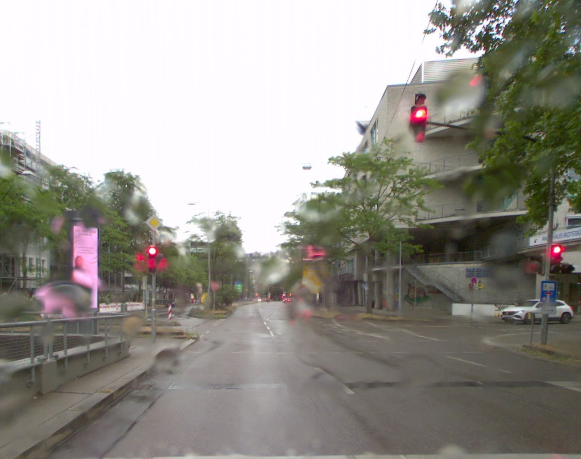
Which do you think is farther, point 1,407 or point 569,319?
point 569,319

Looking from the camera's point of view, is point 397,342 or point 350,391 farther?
point 397,342

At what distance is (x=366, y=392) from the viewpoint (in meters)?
7.26

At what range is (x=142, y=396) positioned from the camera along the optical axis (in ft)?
22.1

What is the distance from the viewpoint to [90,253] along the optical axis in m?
17.3

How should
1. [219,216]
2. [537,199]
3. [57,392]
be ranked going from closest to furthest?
[57,392] → [537,199] → [219,216]

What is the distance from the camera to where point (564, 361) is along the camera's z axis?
1118 centimetres

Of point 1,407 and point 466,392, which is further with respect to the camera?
point 466,392

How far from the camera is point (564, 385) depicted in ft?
26.2

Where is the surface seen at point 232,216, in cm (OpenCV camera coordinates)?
(-669, -133, 4915)

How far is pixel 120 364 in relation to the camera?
891 centimetres

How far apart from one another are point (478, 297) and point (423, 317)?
8463 millimetres

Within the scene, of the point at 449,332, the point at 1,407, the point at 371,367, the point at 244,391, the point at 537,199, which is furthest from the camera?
the point at 449,332

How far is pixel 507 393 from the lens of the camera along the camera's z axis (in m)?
7.18

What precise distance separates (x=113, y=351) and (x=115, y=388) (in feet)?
10.1

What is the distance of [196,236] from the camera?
157ft

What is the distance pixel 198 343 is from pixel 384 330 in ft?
39.6

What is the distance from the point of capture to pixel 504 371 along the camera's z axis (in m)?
9.52

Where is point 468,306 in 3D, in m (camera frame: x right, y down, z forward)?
(15.10, 6.75, 38.95)

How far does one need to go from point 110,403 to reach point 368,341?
12537 mm

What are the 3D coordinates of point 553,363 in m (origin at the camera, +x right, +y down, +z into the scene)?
(6.23, 3.22, 10.80)

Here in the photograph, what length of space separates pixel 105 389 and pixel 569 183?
52.6ft

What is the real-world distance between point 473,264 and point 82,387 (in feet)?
132
